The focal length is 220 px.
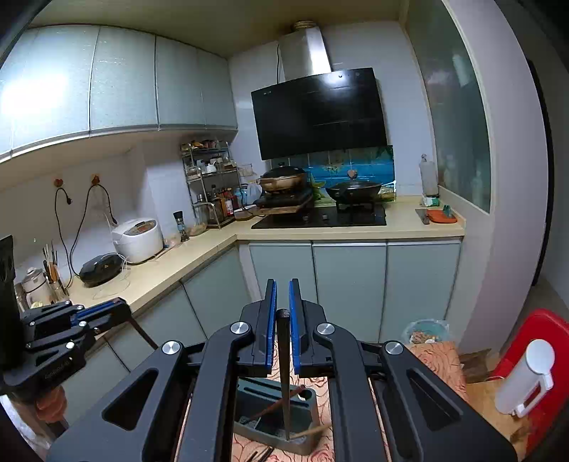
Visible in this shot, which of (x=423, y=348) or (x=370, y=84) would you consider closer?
(x=423, y=348)

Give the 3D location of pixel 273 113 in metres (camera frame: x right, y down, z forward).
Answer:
(-0.061, -0.805, 1.324)

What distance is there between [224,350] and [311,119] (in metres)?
1.427

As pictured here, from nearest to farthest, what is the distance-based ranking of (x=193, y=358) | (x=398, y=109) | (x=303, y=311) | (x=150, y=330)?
(x=193, y=358) < (x=303, y=311) < (x=150, y=330) < (x=398, y=109)

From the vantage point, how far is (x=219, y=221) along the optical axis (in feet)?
4.560

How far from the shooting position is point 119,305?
0.141 metres

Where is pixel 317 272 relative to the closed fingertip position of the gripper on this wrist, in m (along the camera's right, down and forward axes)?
(0.179, 0.167, 0.986)

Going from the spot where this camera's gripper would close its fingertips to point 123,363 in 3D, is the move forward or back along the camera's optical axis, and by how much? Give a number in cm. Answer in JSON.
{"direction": "forward", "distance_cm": 40.3}

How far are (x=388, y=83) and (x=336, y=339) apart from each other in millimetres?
1584

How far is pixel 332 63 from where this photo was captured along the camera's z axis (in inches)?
45.25

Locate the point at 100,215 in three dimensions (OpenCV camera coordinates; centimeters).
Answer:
(-112.5, -10.6, 99.8)

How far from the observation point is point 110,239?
1.060 m

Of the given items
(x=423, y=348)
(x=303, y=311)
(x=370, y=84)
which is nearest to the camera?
(x=303, y=311)

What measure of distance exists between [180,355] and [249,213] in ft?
4.775

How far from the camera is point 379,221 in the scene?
40.34 inches

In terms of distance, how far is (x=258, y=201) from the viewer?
1.292 m

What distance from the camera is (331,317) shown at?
1.186 metres

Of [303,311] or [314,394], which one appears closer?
[303,311]

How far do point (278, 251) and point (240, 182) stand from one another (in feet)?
2.720

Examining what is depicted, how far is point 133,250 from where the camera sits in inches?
36.99

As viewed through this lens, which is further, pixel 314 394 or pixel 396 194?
pixel 396 194

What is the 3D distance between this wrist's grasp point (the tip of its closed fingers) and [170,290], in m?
0.848

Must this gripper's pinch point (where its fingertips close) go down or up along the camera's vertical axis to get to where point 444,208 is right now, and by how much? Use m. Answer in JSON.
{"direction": "up", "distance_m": 0.160}

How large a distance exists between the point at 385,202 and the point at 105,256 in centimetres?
171.6

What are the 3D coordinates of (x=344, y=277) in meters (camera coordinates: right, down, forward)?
(0.314, 0.226, 1.063)

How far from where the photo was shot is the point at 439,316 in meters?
0.915

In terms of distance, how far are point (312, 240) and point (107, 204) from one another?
4.164 ft
